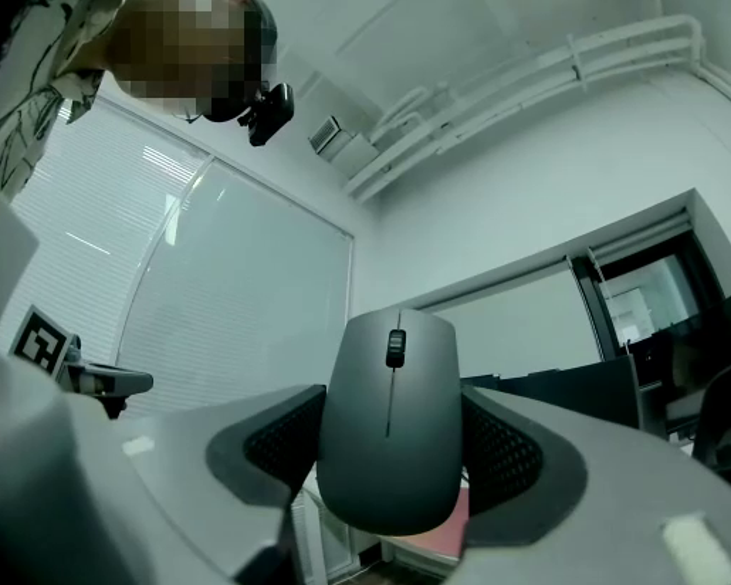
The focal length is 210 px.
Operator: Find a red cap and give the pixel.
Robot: Not visible
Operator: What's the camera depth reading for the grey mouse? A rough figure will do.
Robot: Roughly 7 cm
